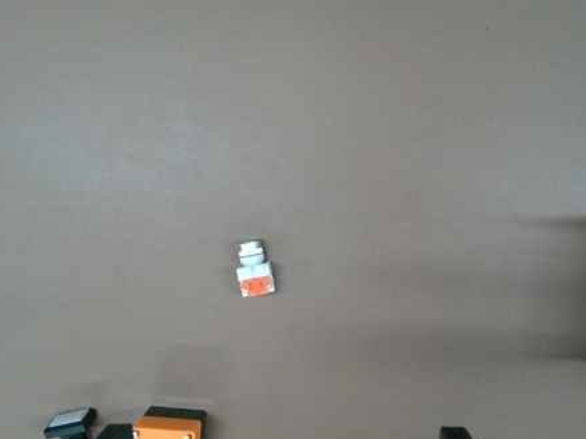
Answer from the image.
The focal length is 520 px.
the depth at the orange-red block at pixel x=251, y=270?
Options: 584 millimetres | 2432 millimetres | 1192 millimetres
584 millimetres

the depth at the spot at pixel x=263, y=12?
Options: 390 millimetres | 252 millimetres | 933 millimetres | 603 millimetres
603 millimetres

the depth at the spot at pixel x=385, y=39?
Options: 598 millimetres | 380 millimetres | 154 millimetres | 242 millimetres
598 millimetres

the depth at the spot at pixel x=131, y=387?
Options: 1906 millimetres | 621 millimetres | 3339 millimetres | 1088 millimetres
621 millimetres

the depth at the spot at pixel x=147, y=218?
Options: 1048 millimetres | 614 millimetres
614 millimetres

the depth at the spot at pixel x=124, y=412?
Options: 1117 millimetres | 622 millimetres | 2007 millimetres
622 millimetres

